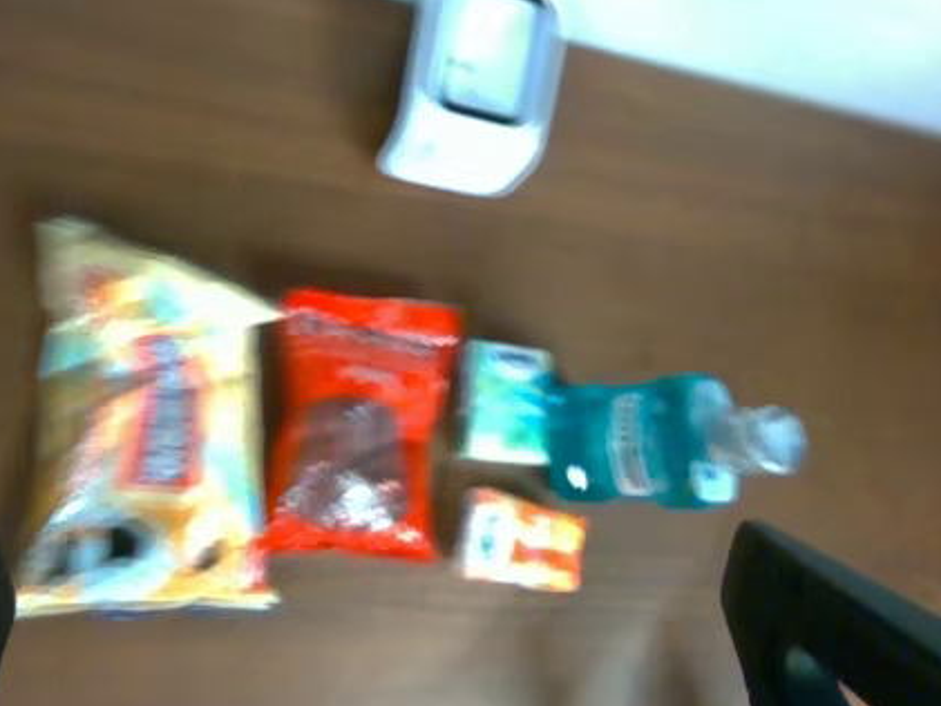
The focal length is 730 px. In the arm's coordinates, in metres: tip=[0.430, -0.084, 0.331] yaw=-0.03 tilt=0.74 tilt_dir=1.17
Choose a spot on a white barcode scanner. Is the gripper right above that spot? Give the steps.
White barcode scanner: at (463, 148)
Spot straight below the gripper: (183, 498)
Error right in the picture ≈ 0.159 m
Error up in the picture ≈ 0.215 m
Picture right, in the arm's axes = (cos(yaw), sin(yaw)) = (cos(-0.03), sin(-0.03)) = (1.000, -0.030)
Picture up, in the arm's axes = (-sin(yaw), cos(yaw)) = (0.030, 1.000)
Move = error right * picture right + error up * picture up = 0.159 * (1.000, -0.030) + 0.215 * (0.030, 1.000) = (0.165, 0.210) m
Target = tip + move = (0.430, -0.084) + (0.165, 0.210) = (0.595, 0.126) m
Distance to move = sqrt(0.165^2 + 0.210^2) = 0.267 m
Lined up (within 0.02 m)? 0.267 >= 0.02, so no
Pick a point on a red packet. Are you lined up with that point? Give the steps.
Red packet: at (367, 345)
Spot straight below the gripper: (183, 498)
Error right in the picture ≈ 0.100 m
Error up in the picture ≈ 0.087 m
Picture right, in the arm's axes = (cos(yaw), sin(yaw)) = (cos(-0.03), sin(-0.03)) = (1.000, -0.030)
Picture up, in the arm's axes = (-sin(yaw), cos(yaw)) = (0.030, 1.000)
Move = error right * picture right + error up * picture up = 0.100 * (1.000, -0.030) + 0.087 * (0.030, 1.000) = (0.103, 0.084) m
Target = tip + move = (0.430, -0.084) + (0.103, 0.084) = (0.533, 0.000) m
Distance to move = sqrt(0.103^2 + 0.084^2) = 0.133 m
Lined up (within 0.02 m)? 0.133 >= 0.02, so no
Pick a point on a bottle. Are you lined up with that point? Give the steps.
Bottle: at (656, 441)
Spot straight below the gripper: (183, 498)
Error right in the picture ≈ 0.246 m
Error up in the picture ≈ 0.031 m
Picture right, in the arm's axes = (cos(yaw), sin(yaw)) = (cos(-0.03), sin(-0.03)) = (1.000, -0.030)
Picture up, in the arm's axes = (-sin(yaw), cos(yaw)) = (0.030, 1.000)
Move = error right * picture right + error up * picture up = 0.246 * (1.000, -0.030) + 0.031 * (0.030, 1.000) = (0.247, 0.024) m
Target = tip + move = (0.430, -0.084) + (0.247, 0.024) = (0.677, -0.060) m
Distance to move = sqrt(0.247^2 + 0.024^2) = 0.248 m
Lined up (within 0.02 m)? 0.248 >= 0.02, so no
